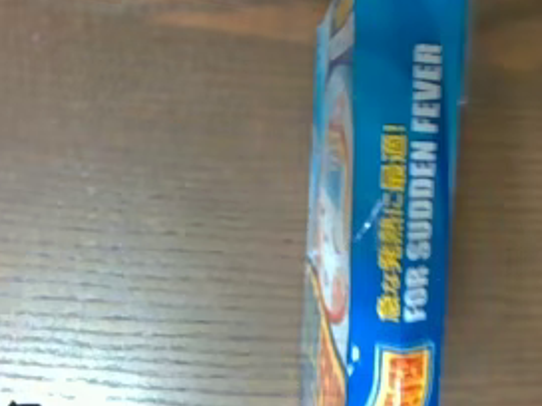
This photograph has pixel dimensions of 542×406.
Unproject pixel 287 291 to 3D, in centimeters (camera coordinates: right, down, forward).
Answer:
(0.7, 3.3, 24.5)

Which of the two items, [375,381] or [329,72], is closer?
[375,381]

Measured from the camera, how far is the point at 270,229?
243mm

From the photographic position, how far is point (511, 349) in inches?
9.53

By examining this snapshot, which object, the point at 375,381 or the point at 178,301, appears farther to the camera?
the point at 178,301

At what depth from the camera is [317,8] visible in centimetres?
23.2

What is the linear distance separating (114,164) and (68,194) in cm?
2.0

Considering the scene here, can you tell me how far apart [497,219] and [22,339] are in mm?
183

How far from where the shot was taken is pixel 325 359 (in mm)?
178

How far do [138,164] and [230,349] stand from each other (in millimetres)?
77

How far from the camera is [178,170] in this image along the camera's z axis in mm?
242

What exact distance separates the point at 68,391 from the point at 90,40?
0.424 ft

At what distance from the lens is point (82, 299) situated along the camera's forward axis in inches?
9.85

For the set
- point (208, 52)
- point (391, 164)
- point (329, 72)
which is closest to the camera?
point (391, 164)

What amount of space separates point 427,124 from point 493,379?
0.152 metres

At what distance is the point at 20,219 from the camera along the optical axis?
24.8 cm

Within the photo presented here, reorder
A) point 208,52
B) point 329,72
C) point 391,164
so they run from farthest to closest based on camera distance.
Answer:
point 208,52 > point 329,72 > point 391,164

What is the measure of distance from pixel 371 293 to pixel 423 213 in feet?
0.067

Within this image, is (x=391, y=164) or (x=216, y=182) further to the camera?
(x=216, y=182)

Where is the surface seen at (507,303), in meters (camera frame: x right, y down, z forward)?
(0.092, 0.039, 0.240)

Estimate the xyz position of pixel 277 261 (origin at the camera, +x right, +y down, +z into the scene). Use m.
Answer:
(0.003, 0.022, 0.244)

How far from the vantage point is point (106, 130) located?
0.796 ft

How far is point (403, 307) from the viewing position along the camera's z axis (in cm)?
13.5
